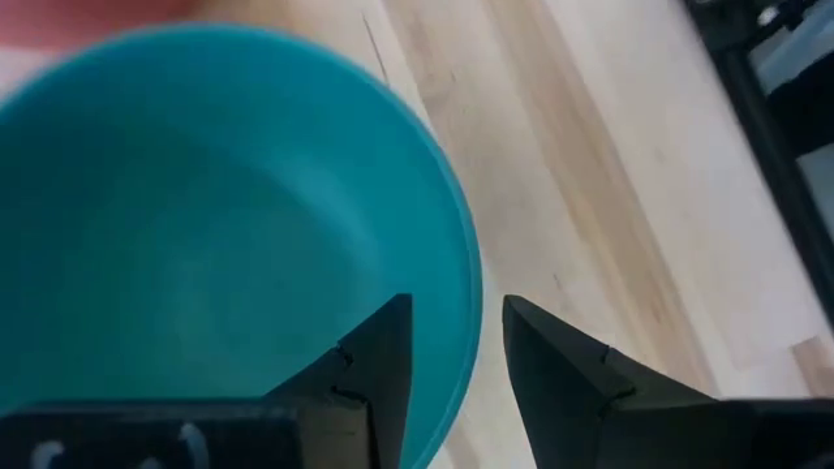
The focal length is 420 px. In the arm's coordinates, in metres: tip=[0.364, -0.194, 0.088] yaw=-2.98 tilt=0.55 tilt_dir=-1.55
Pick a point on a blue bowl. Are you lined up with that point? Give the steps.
Blue bowl: pixel (232, 201)
Where the gripper would land: (451, 313)
Error right in the image ≈ -0.082 m
Error up in the image ≈ 0.045 m
Image right, in the arm's axes = (cos(yaw), sin(yaw)) = (cos(-2.98), sin(-2.98)) = (-0.987, -0.161)
Image up, in the arm's axes = (-sin(yaw), cos(yaw)) = (0.161, -0.987)
Move = error right × image right + error up × image up = -0.082 × (-0.987, -0.161) + 0.045 × (0.161, -0.987) = (0.088, -0.031) m
New position = tip + move = (0.364, -0.194) + (0.088, -0.031) = (0.452, -0.225) m
Distance to move = √(0.088² + (-0.031)²) = 0.093 m
Lined up (within 0.02 m)? 0.093 ≥ 0.02, so no
